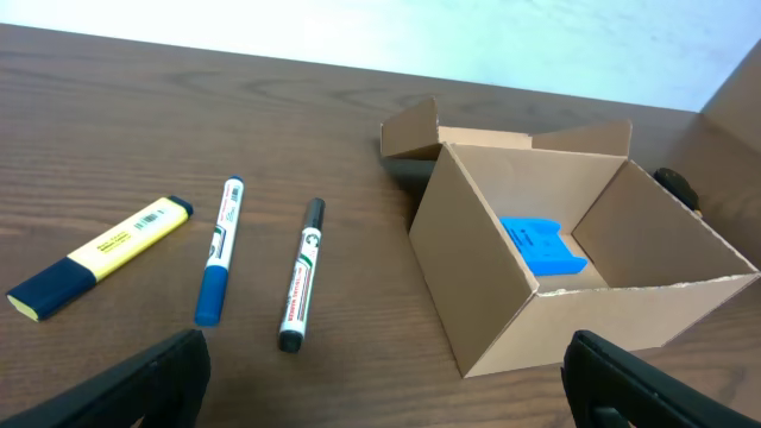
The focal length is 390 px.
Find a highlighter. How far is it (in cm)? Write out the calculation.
Location: (101, 257)
Endpoints: (92, 240), (112, 273)
Size in the image = √((112 - 92)² + (273 - 240)²) = 39 px
Physical size ≈ 2.6 cm
Distance = focal length · physical size / size in the image = 390 · 2.6 / 39 = 26.0 cm
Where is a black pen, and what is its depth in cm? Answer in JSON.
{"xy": [301, 276], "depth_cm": 27.0}
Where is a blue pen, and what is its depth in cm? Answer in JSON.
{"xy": [220, 268], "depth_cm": 26.2}
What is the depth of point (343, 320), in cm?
27.0
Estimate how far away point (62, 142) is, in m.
0.333
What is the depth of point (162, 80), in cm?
44.6
